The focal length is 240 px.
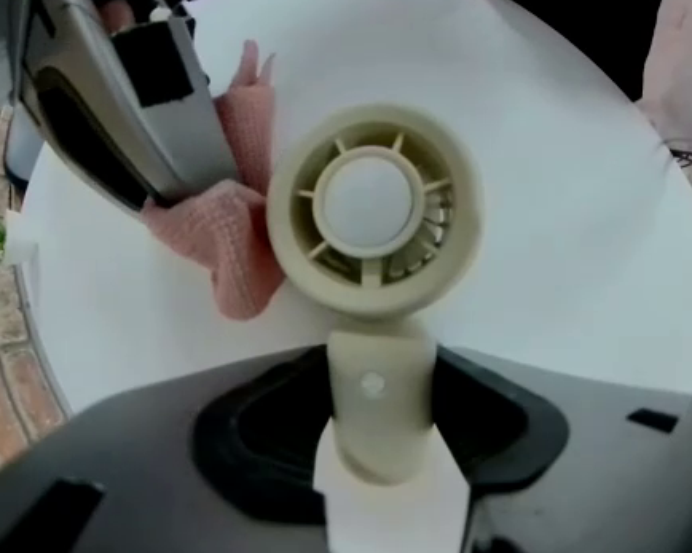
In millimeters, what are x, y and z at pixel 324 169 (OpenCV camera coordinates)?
(-8, -37, 77)

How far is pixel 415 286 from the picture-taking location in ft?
0.233

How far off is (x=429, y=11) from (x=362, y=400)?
21.6 centimetres

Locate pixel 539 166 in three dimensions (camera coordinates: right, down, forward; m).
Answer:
(0.100, -0.054, 0.091)

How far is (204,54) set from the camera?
122 millimetres

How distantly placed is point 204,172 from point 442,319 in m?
0.115

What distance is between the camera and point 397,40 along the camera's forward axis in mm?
96

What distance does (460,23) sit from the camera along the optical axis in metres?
0.086

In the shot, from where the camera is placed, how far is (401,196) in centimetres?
7.0

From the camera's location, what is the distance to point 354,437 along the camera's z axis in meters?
0.088

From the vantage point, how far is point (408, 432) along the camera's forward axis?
8.3 centimetres

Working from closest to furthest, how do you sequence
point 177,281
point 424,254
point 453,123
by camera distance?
point 424,254 → point 453,123 → point 177,281

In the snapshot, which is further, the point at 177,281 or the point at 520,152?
the point at 177,281

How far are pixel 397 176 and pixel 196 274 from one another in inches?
5.10

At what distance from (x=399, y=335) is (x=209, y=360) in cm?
12.1

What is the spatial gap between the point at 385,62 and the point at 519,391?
0.528 ft

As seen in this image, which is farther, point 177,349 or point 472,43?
point 177,349

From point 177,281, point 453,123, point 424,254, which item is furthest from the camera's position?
point 177,281

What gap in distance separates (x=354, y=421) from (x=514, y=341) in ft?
0.279

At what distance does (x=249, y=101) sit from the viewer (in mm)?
91

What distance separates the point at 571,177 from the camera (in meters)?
0.088

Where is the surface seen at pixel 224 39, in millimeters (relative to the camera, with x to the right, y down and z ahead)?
(-100, -170, 118)

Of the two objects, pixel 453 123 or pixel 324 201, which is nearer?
pixel 324 201
